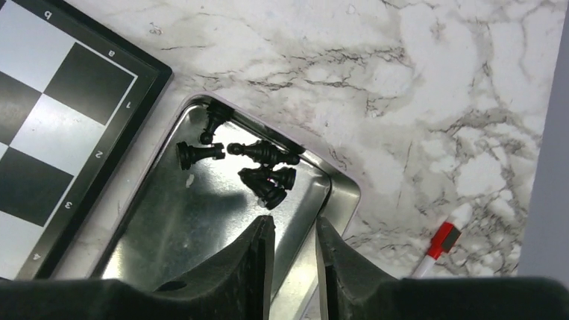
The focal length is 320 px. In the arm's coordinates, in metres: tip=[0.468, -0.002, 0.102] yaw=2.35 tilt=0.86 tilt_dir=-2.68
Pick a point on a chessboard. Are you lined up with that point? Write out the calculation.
Chessboard: at (76, 83)
Spot straight below the gripper: (259, 201)
Offset right in the image ≈ -0.100 m
Offset up in the image ≈ 0.069 m
Image right, in the arm's axes = (cos(yaw), sin(yaw)) = (cos(2.35), sin(2.35)) = (-0.703, 0.711)
Image up, in the arm's axes = (-sin(yaw), cos(yaw)) = (-0.711, -0.703)
Move = offset right * image right + offset up * image up = -0.100 * (-0.703, 0.711) + 0.069 * (-0.711, -0.703) = (0.021, -0.120) m
Target = tip + move = (0.468, -0.002) + (0.021, -0.120) = (0.489, -0.122) m
Distance to move = sqrt(0.021^2 + (-0.120)^2) = 0.122 m
Lined up (within 0.02 m)? 0.122 >= 0.02, so no
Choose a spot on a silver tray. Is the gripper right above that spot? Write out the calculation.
Silver tray: at (192, 209)
Spot straight below the gripper: (259, 201)
Offset right in the image ≈ -0.044 m
Offset up in the image ≈ -0.003 m
Image right, in the arm's axes = (cos(yaw), sin(yaw)) = (cos(2.35), sin(2.35)) = (-0.703, 0.711)
Image up, in the arm's axes = (-sin(yaw), cos(yaw)) = (-0.711, -0.703)
Move = offset right * image right + offset up * image up = -0.044 * (-0.703, 0.711) + (-0.003) * (-0.711, -0.703) = (0.033, -0.029) m
Target = tip + move = (0.468, -0.002) + (0.033, -0.029) = (0.501, -0.031) m
Distance to move = sqrt(0.033^2 + (-0.029)^2) = 0.044 m
Lined up (within 0.02 m)? 0.044 >= 0.02, so no
